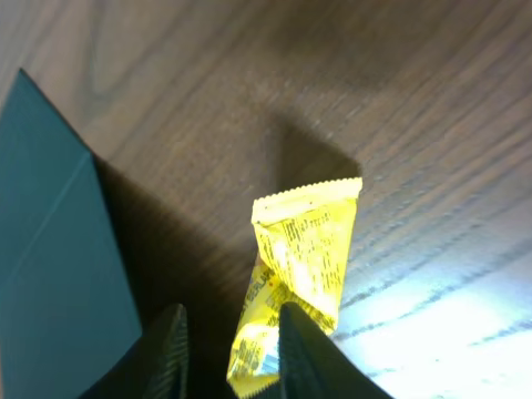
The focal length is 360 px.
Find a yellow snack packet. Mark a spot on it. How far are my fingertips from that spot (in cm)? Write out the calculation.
Where the fingertips would meet: pixel (227, 330), depth ≈ 9.5 cm
Yellow snack packet: pixel (304, 216), depth ≈ 14.8 cm
Forward = object depth - fingertip depth = 14.8 - 9.5 = 5.3 cm
Right of the fingertips ≈ 3.1 cm
Down from the fingertips ≈ -2.7 cm
Total distance = sqrt(forward^2 + right^2 + down^2) = sqrt(5.3^2 + 3.1^2 + (-2.7)^2) = 6.7 cm
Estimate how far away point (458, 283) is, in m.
0.154
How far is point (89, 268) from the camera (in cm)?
20.9
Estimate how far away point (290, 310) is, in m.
0.086
